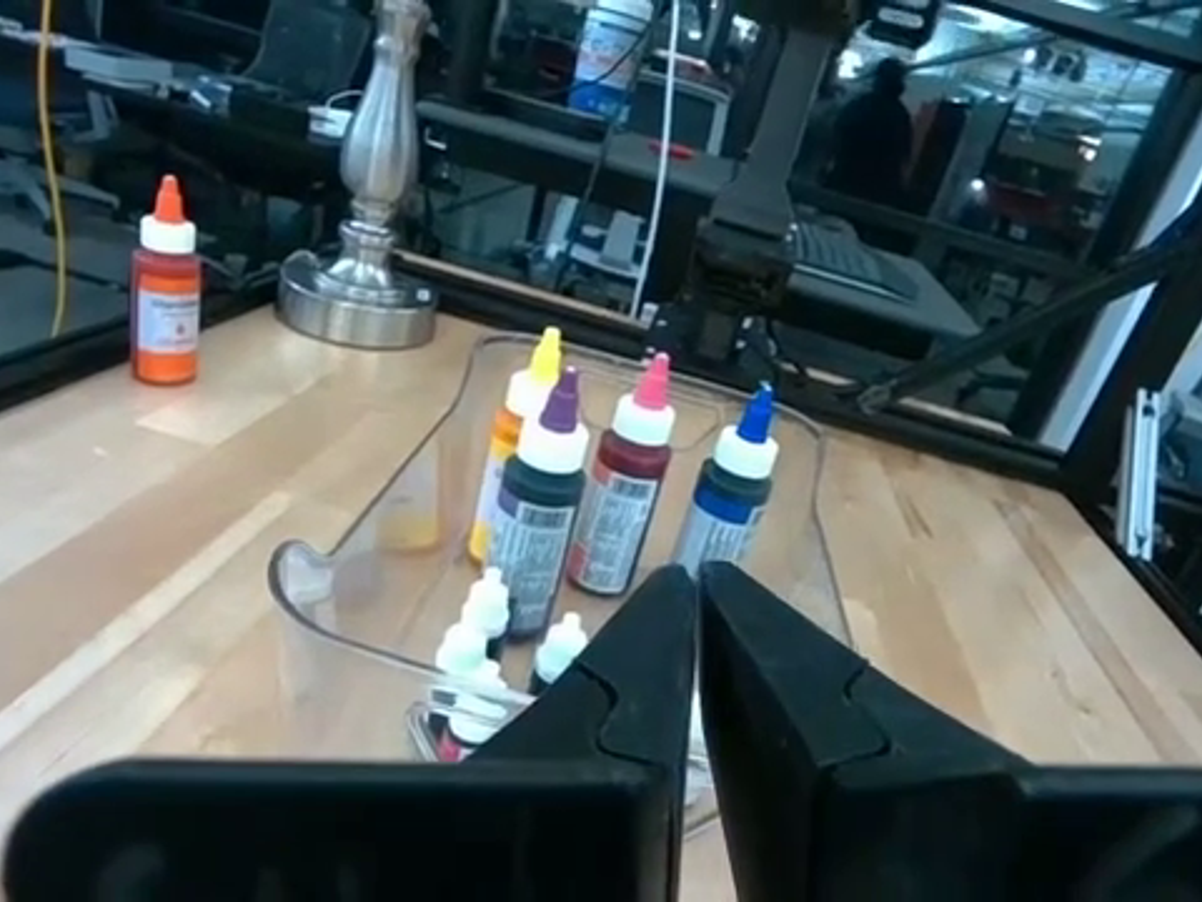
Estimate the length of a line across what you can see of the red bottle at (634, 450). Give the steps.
Physical span ≈ 12.3 cm
Edge pixels: (592, 593), (664, 353)
Span in pixels = √((664 − 592)² + (593 − 353)²) = 251 px
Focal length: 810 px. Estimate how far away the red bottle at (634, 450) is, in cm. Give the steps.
Depth = focal length × physical span / span in pixels = 810 × 12.3 / 251 = 39.7 cm
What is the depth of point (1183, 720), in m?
0.446
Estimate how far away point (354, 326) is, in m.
0.623
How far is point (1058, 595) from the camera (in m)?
0.547
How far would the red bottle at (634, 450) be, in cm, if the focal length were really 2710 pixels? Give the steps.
Depth = focal length × physical span / span in pixels = 2710 × 12.3 / 251 = 132.8 cm
